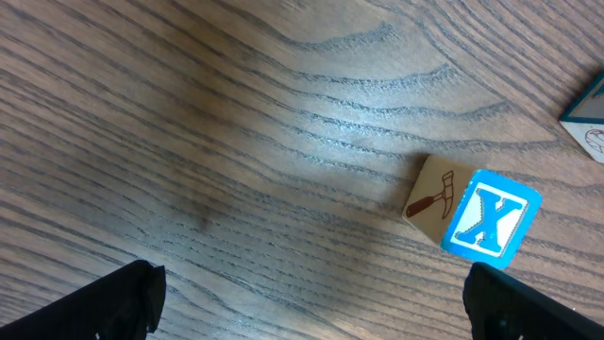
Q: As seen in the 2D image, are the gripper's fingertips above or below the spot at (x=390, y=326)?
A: above
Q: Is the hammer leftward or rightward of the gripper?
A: right
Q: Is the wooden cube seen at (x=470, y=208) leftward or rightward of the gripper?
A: right
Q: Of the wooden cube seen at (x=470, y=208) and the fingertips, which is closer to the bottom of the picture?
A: the fingertips
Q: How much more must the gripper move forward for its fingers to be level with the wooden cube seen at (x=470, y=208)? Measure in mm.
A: roughly 18 mm
